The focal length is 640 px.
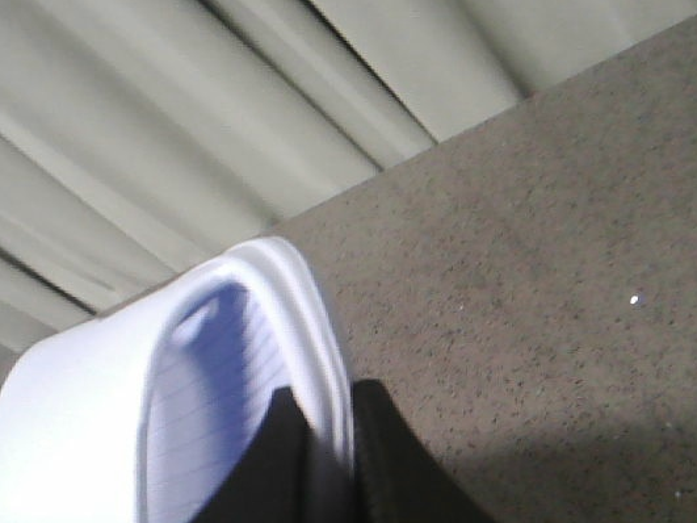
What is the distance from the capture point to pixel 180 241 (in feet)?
2.78

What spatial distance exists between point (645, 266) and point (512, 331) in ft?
0.31

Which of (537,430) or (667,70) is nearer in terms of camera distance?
(537,430)

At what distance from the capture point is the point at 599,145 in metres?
0.51

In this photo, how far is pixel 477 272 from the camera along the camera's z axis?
51.5cm

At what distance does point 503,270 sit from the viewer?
19.62 inches

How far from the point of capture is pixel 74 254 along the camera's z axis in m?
0.90

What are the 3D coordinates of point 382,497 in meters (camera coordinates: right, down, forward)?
(0.004, 0.028, 0.077)

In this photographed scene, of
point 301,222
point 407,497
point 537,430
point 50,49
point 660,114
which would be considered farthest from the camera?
point 301,222

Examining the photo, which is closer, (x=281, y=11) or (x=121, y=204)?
(x=281, y=11)

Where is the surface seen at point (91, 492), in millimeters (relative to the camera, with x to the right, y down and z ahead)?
(-52, 46, 129)

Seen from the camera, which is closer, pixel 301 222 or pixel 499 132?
pixel 499 132

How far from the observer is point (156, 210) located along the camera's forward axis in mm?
800

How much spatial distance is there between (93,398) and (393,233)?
49.8 centimetres

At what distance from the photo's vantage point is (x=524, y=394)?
1.373 feet

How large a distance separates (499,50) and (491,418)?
345mm

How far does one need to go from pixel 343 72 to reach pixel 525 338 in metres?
0.32

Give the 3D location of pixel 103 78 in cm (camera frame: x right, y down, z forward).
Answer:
(-26.8, -20.0, 69.6)

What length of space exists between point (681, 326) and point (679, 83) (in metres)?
0.21

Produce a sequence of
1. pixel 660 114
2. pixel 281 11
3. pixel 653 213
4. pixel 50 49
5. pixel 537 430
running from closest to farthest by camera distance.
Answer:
pixel 537 430 → pixel 653 213 → pixel 660 114 → pixel 281 11 → pixel 50 49

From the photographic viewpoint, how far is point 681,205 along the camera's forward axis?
0.43 metres

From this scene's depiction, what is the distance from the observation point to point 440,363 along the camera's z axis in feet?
1.58

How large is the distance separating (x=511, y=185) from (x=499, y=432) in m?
0.23
